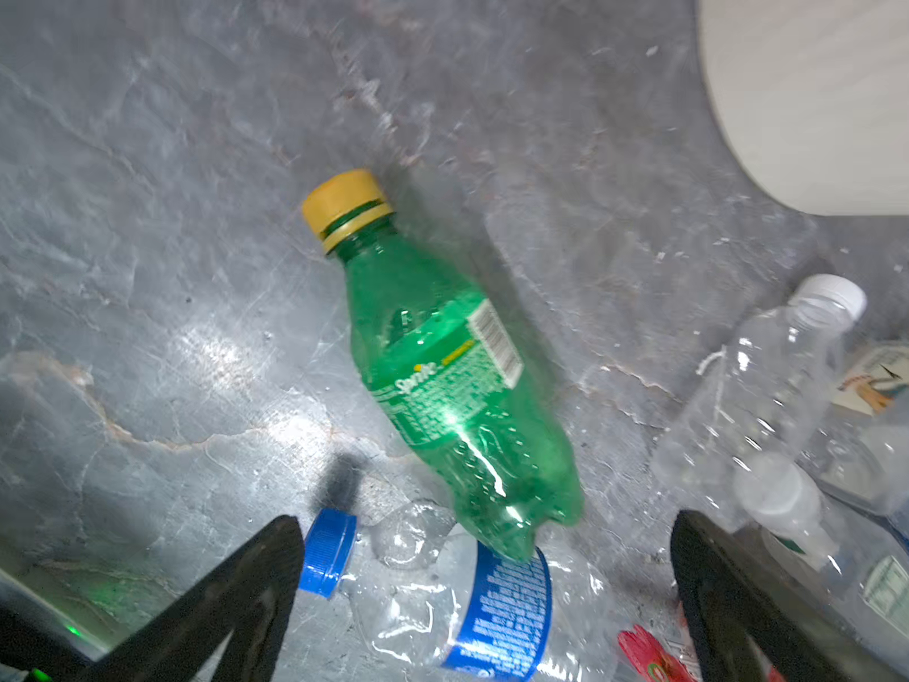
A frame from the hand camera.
Looking at this photo, which side of the white cap near (832, 287) holds the green bottle near (438, 361), right or left?
=> left
If the white cap near (832, 287) were pushed straight toward the green bottle near (438, 361), which way would it move from the camera's view, left or right?
=> left
